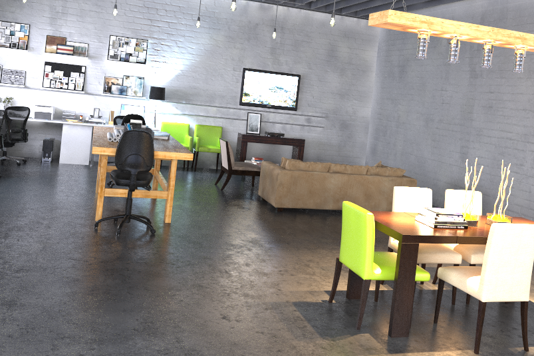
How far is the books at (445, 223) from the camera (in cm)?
495.5
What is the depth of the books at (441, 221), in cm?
494.3
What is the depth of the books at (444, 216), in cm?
495.4
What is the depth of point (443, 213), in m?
4.938
